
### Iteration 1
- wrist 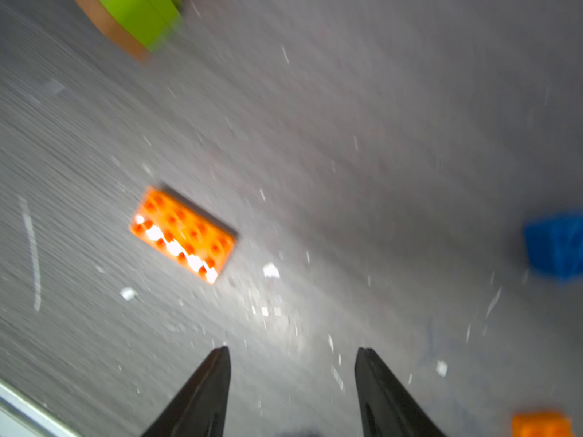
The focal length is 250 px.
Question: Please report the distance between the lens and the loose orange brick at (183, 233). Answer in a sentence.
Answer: Along the camera's viewing axis, the loose orange brick at (183, 233) is 16.3 centimeters out.


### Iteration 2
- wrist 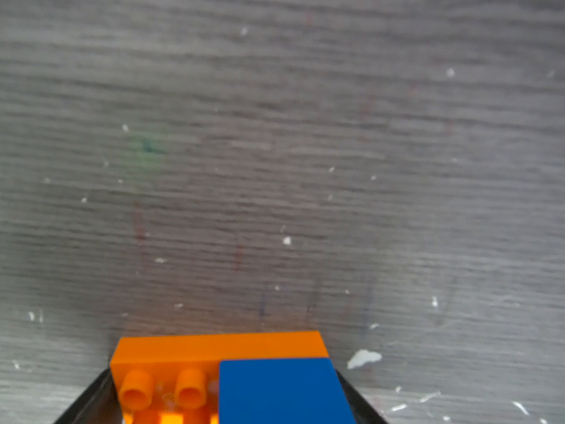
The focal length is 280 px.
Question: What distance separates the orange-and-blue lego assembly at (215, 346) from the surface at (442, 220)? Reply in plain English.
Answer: Straight-line distance, the orange-and-blue lego assembly at (215, 346) to the surface at (442, 220): 7.0 centimeters.

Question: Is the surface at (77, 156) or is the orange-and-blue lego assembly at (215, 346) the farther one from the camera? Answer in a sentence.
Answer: Between the surface at (77, 156) and the orange-and-blue lego assembly at (215, 346), the greater distance from the camera belongs to the orange-and-blue lego assembly at (215, 346).

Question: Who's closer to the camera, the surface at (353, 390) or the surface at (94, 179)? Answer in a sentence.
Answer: Depth-wise, of the surface at (353, 390) and the surface at (94, 179), the nearer is the surface at (94, 179).

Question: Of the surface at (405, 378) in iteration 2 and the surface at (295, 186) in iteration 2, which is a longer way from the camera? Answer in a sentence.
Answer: Of the surface at (405, 378) in iteration 2 and the surface at (295, 186) in iteration 2, the one sitting further away is the surface at (405, 378) in iteration 2.

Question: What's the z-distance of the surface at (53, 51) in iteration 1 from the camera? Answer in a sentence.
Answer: The range from the camera to the surface at (53, 51) in iteration 1 is 16.9 centimeters.

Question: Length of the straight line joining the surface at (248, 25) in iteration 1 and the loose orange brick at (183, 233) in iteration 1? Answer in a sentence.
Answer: Measured in 3D, the distance from the surface at (248, 25) in iteration 1 to the loose orange brick at (183, 233) in iteration 1 is 13.0 centimeters.

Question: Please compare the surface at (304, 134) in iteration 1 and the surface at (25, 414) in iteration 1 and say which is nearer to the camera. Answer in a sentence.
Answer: Between the surface at (304, 134) in iteration 1 and the surface at (25, 414) in iteration 1, the one more in the foreground is the surface at (304, 134) in iteration 1.

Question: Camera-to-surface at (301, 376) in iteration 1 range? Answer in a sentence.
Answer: The surface at (301, 376) in iteration 1 has a depth from the camera of 17.5 centimeters.

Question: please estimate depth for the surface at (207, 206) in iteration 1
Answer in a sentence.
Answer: The camera is separated from the surface at (207, 206) in iteration 1 by 17.0 centimeters.

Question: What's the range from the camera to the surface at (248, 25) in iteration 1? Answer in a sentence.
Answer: The surface at (248, 25) in iteration 1 sits 15.6 centimeters from the camera.

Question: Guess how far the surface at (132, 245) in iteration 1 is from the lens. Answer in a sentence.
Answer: Measured from the camera, the surface at (132, 245) in iteration 1 is 17.8 centimeters away.

